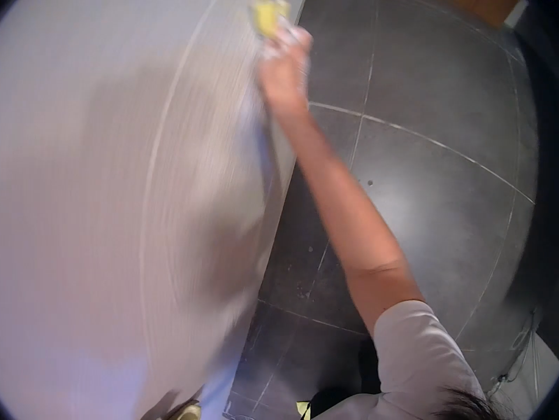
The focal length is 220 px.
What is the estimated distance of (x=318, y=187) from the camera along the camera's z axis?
0.795ft

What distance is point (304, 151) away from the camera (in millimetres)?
226

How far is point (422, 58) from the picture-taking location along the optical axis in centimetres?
42.7

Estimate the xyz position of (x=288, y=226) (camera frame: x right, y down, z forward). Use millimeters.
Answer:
(24, 46, 597)

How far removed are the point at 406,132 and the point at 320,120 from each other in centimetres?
24.1

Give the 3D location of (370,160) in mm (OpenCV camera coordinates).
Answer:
(238, -129, 519)

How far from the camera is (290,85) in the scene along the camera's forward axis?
199 millimetres

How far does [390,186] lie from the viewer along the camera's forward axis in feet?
1.672

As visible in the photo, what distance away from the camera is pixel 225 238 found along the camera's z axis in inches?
11.73

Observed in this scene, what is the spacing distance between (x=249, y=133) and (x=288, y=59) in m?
0.114

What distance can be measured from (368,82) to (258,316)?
0.797m

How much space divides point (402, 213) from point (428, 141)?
21.3 cm

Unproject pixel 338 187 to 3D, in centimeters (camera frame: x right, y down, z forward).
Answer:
(6.6, -2.5, 23.3)

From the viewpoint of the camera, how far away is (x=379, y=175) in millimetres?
515

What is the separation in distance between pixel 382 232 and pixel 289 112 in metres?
0.174

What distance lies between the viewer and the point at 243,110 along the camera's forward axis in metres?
0.239

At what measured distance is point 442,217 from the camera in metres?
0.478

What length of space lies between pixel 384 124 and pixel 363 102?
8.0cm
